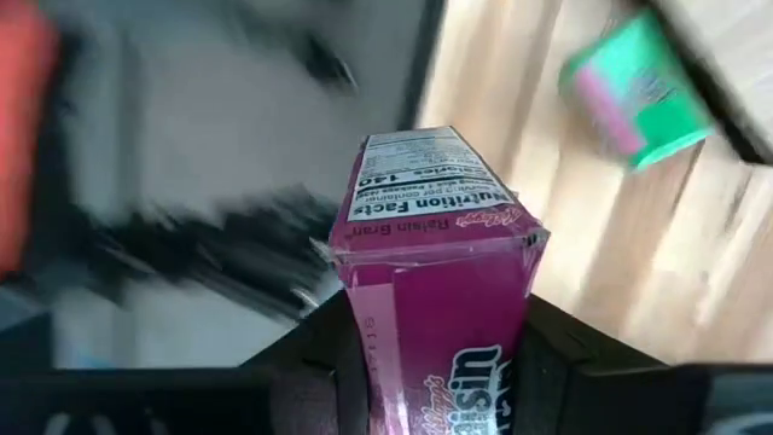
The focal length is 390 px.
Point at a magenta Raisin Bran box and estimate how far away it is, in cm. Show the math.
Location: (434, 278)
Edges: (341, 280), (532, 280)
Span in the image = 532 - 341 = 191 px
Real span ~ 3.5 cm
Depth = focal length * real span / span in the image = 390 * 3.5 / 191 = 7.1 cm
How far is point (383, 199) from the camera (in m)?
0.091
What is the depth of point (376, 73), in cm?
39.4
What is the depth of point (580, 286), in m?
0.359
